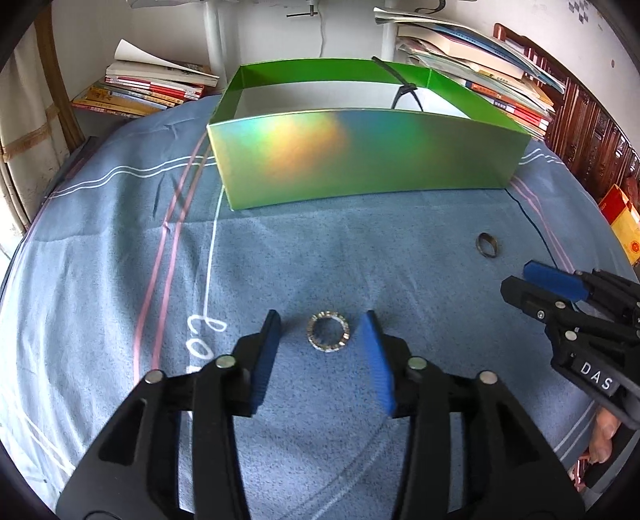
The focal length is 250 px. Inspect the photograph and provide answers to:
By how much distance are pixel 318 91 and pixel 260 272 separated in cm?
26.4

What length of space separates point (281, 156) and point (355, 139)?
0.158 feet

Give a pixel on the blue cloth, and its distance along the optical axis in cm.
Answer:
(120,248), 15.0 cm

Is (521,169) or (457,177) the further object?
(521,169)

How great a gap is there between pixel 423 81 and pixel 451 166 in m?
0.216

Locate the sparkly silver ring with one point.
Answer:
[328, 331]

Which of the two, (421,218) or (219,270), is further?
(421,218)

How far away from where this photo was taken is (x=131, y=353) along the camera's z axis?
0.108 meters

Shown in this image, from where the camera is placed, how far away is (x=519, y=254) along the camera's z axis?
0.155 meters

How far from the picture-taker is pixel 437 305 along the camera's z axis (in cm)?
13.3

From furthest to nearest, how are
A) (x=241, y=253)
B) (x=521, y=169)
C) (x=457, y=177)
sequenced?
(x=521, y=169) → (x=457, y=177) → (x=241, y=253)

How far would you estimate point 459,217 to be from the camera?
17.6 centimetres

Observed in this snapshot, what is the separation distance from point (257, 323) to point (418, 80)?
37.2 cm

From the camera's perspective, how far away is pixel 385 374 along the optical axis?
7.4 centimetres

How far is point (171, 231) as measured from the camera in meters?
0.165

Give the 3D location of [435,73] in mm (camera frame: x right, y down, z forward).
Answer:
(166, -259, 252)

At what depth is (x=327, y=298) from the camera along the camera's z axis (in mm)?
137

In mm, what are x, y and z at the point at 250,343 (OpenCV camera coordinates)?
(-27, 34, 88)

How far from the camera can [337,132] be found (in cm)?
13.6
